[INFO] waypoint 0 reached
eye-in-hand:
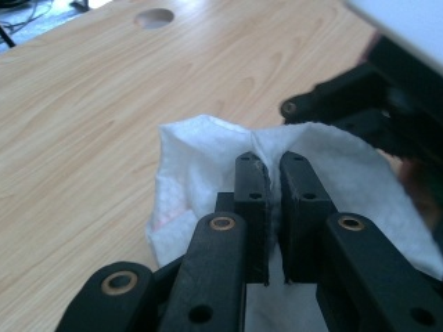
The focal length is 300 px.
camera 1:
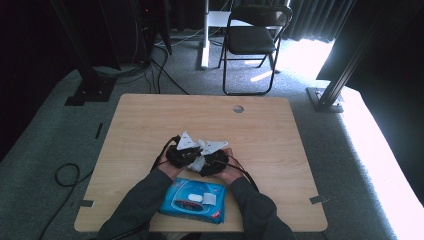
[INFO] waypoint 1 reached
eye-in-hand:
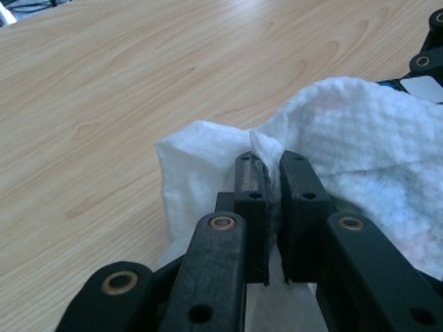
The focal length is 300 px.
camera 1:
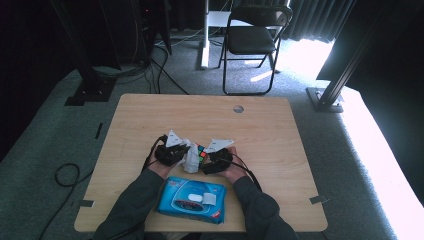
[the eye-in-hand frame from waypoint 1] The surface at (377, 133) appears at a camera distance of 8 cm.
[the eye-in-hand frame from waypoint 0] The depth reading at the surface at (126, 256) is 19 cm.
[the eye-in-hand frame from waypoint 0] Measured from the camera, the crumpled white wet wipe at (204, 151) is 11 cm away.
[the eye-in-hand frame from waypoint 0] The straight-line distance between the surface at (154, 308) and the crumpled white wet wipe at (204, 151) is 6 cm.
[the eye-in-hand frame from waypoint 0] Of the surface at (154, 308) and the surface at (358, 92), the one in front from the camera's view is the surface at (154, 308).
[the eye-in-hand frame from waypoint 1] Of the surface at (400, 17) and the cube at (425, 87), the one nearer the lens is the cube at (425, 87).
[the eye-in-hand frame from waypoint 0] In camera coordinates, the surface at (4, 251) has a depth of 20 cm.
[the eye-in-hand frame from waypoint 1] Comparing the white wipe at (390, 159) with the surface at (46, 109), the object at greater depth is the surface at (46, 109).
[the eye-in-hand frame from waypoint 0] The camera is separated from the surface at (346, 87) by 10 cm.
